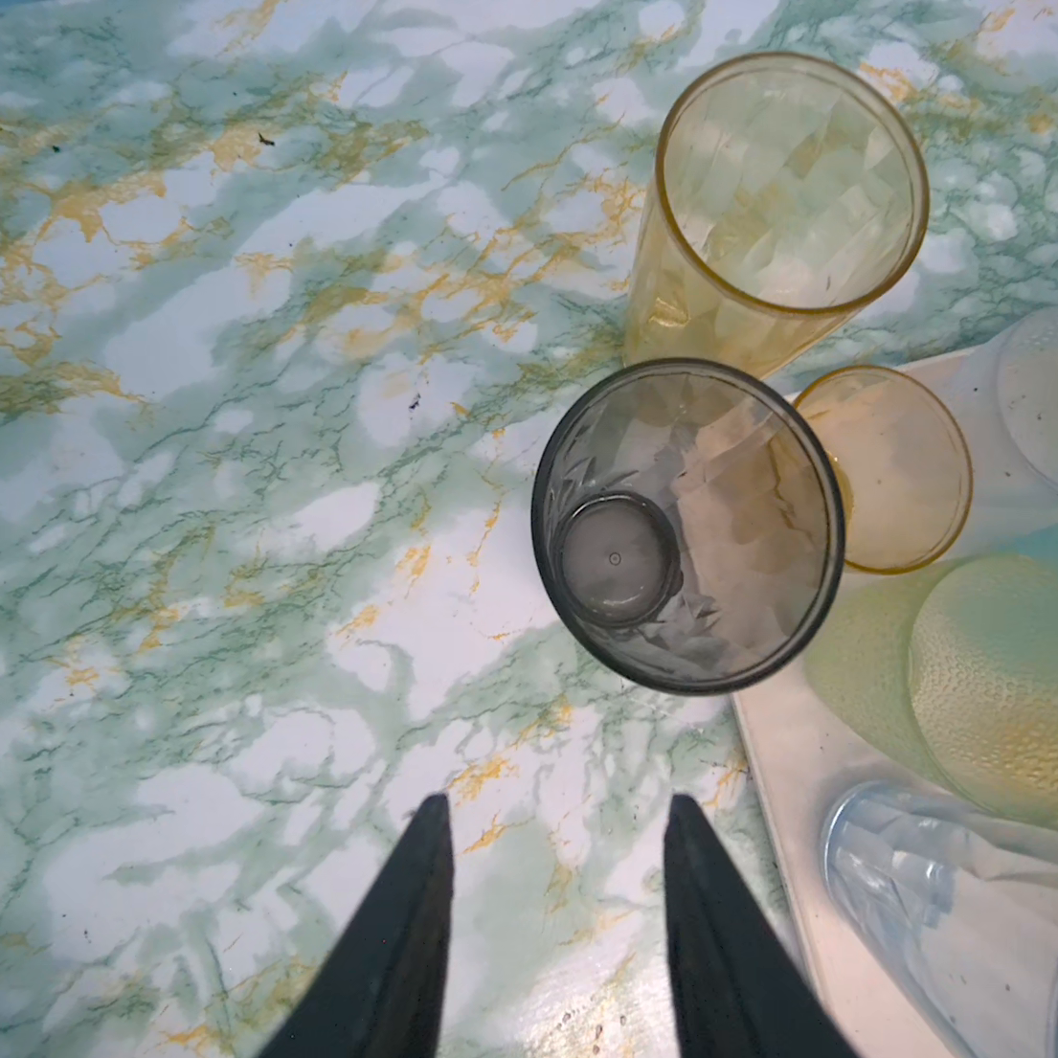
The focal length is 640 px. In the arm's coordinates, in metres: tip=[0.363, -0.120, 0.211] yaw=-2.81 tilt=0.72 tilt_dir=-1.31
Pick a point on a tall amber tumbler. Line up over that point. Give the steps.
Tall amber tumbler: at (722, 296)
Spot straight below the gripper: (518, 703)
Error right in the picture ~ 0.055 m
Error up in the picture ~ 0.116 m
Picture right, in the arm's axes = (cos(yaw), sin(yaw)) = (cos(-2.81), sin(-2.81)) = (-0.946, -0.326)
Picture up, in the arm's axes = (-sin(yaw), cos(yaw)) = (0.326, -0.946)
Move = error right * picture right + error up * picture up = 0.055 * (-0.946, -0.326) + 0.116 * (0.326, -0.946) = (-0.014, -0.128) m
Goal = tip + move = (0.363, -0.120) + (-0.014, -0.128) = (0.349, -0.248) m
Length of the move = sqrt((-0.014)**2 + (-0.128)**2) = 0.129 m
Already lined up (within 0.02 m)? 0.129 >= 0.02, so no
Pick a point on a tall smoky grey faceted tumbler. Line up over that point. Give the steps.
Tall smoky grey faceted tumbler: at (652, 539)
Spot straight below the gripper: (518, 703)
Error right in the picture ~ 0.061 m
Error up in the picture ~ 0.068 m
Picture right, in the arm's axes = (cos(yaw), sin(yaw)) = (cos(-2.81), sin(-2.81)) = (-0.946, -0.326)
Picture up, in the arm's axes = (-sin(yaw), cos(yaw)) = (0.326, -0.946)
Move = error right * picture right + error up * picture up = 0.061 * (-0.946, -0.326) + 0.068 * (0.326, -0.946) = (-0.036, -0.084) m
Goal = tip + move = (0.363, -0.120) + (-0.036, -0.084) = (0.327, -0.204) m
Length of the move = sqrt((-0.036)**2 + (-0.084)**2) = 0.091 m
Already lined up (within 0.02 m)? 0.091 >= 0.02, so no
